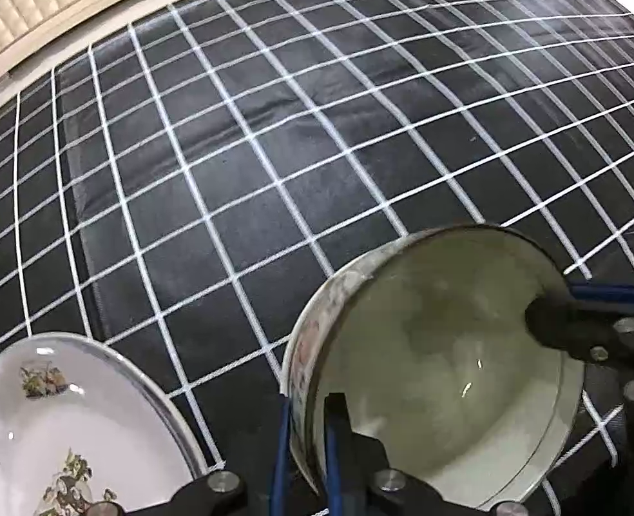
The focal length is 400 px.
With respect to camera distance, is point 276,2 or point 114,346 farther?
point 276,2

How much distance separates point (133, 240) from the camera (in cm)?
23.7

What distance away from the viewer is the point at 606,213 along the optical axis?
0.231 m

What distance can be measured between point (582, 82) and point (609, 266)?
19.7 centimetres

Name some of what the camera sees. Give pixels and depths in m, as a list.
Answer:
- floral-patterned bowl [434, 357]: 0.137 m

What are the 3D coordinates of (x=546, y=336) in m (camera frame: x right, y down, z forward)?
(0.076, 0.024, 0.113)

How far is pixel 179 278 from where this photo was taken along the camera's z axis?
0.224 meters

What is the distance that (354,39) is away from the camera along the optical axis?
308 mm

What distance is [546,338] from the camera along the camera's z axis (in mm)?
113

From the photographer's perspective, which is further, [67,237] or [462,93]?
[462,93]

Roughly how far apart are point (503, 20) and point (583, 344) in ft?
1.243

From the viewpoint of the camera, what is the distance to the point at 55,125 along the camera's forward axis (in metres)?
0.294

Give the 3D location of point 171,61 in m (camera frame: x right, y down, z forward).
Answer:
(-0.130, -0.183, 0.312)

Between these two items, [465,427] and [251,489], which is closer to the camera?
[251,489]

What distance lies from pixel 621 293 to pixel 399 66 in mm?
257

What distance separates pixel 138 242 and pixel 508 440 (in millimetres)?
233

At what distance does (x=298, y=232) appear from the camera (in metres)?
0.232

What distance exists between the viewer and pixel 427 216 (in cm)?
23.3
